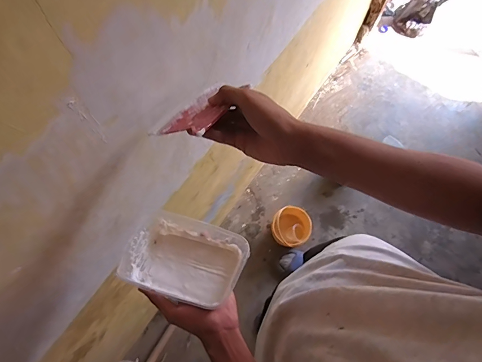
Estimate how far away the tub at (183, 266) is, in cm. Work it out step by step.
Endpoints: (131, 239), (238, 279)
Actual size ≈ 17.3 cm
Size in pixels = √((238 − 131)² + (279 − 239)²) = 114 px
Focal length ≈ 340 px
Distance from the camera = focal length × actual size ÷ size in pixels = 340 × 17.3 ÷ 114 = 51.6 cm
